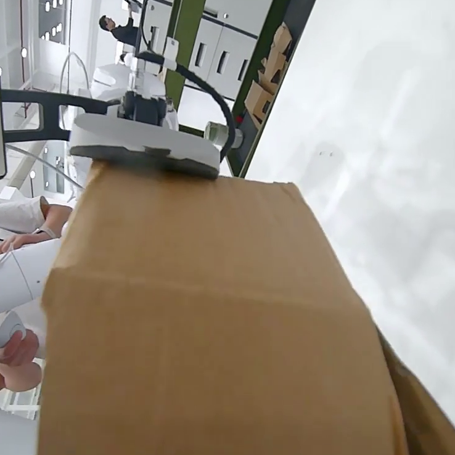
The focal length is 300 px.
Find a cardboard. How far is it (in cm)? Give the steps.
Position in the image: (216, 351)
Edges: (47, 330), (379, 340)
Size in pixels = sqrt((379 - 47)^2 + (340 - 330)^2) = 332 px
Actual size: about 7.4 cm
Distance = focal length * actual size / size in pixels = 300 * 7.4 / 332 = 6.7 cm
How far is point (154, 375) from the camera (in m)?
0.057
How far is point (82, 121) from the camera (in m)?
0.111
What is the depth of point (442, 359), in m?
0.220
